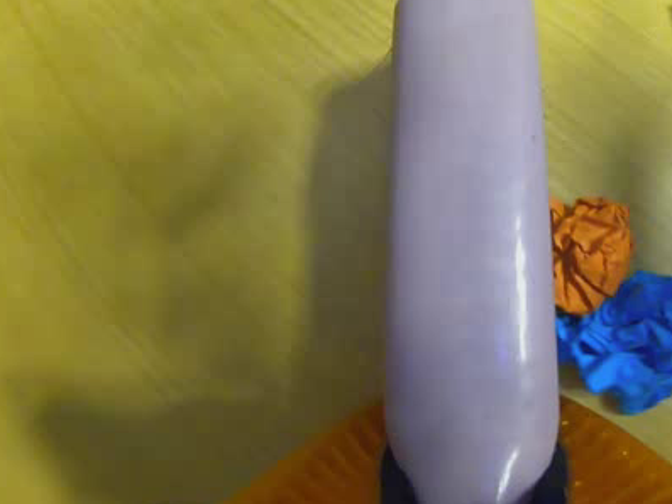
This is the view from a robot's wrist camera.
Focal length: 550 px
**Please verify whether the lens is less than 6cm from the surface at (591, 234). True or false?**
False.

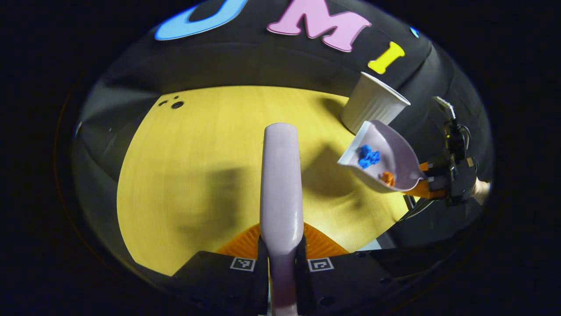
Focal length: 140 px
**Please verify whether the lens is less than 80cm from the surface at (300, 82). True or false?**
True.

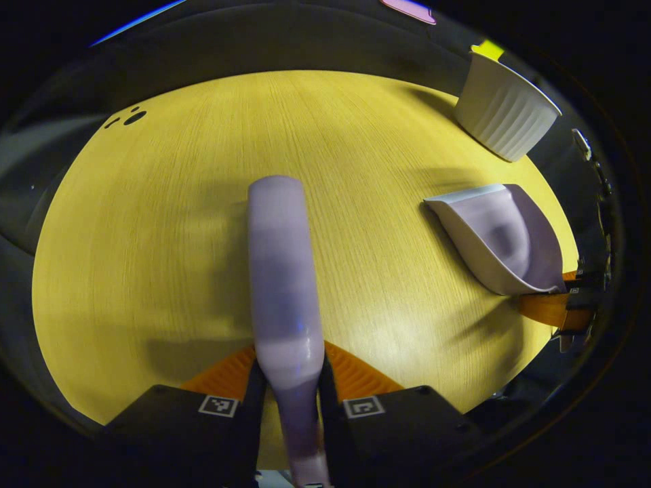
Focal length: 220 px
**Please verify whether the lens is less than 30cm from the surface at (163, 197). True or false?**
True.

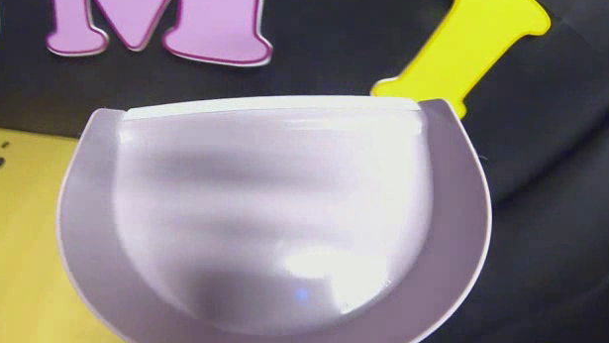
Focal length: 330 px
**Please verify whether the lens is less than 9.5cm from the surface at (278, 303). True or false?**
False.

